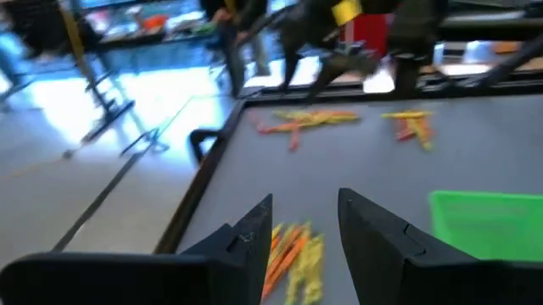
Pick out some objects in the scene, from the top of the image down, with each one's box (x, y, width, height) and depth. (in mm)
orange stick: [249, 110, 17, 23]; 603 mm
orange stick: [417, 117, 16, 20]; 497 mm
orange stick: [396, 119, 19, 22]; 483 mm
orange stick: [289, 123, 11, 28]; 505 mm
orange stick: [261, 123, 38, 10]; 547 mm
green plastic bin: [430, 191, 113, 70]; 310 mm
yellow stick: [303, 235, 21, 70]; 288 mm
orange stick: [262, 236, 45, 63]; 302 mm

